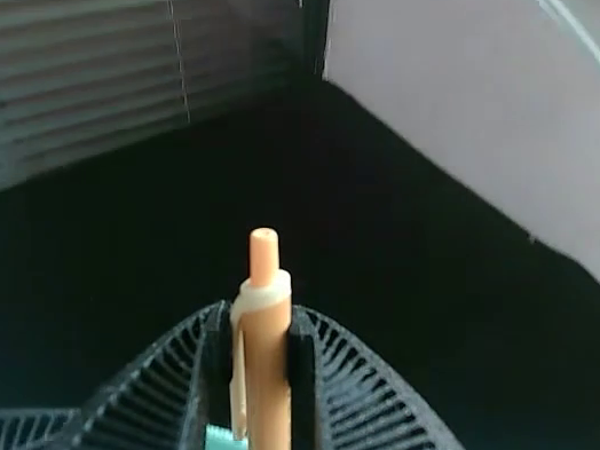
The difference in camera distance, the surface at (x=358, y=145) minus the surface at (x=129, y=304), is 7.1 inches.
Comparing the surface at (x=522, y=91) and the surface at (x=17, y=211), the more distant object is the surface at (x=17, y=211).
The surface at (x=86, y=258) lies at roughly 19.0 inches from the camera.
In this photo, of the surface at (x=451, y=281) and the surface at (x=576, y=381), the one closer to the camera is the surface at (x=576, y=381).
